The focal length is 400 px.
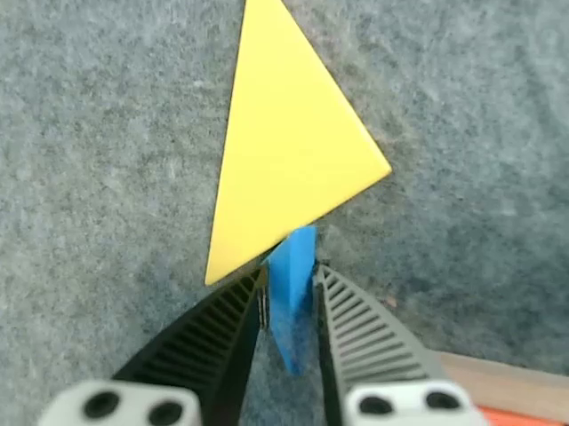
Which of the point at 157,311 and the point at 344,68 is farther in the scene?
the point at 157,311

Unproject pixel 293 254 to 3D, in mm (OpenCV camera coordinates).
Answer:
(3, 12, 118)

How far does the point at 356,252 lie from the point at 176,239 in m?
0.060

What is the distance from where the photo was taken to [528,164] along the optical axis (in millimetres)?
104

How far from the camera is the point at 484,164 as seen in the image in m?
0.107

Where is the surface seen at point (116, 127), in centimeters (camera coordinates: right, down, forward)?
(-5.5, -2.9, 13.3)

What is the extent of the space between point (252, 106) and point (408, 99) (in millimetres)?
44

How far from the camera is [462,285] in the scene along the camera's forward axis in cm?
11.5

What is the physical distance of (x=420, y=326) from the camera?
121mm

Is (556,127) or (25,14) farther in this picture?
(25,14)

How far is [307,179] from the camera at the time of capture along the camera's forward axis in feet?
0.388

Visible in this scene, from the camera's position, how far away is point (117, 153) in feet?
0.442

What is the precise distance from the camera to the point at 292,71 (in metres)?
0.114

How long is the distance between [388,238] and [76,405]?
0.281 ft

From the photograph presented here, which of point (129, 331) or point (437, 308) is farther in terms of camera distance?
point (129, 331)

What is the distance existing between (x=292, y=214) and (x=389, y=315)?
4.2cm

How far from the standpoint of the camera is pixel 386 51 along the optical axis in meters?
0.107

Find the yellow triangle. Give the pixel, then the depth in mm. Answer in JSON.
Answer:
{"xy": [284, 151], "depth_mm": 119}
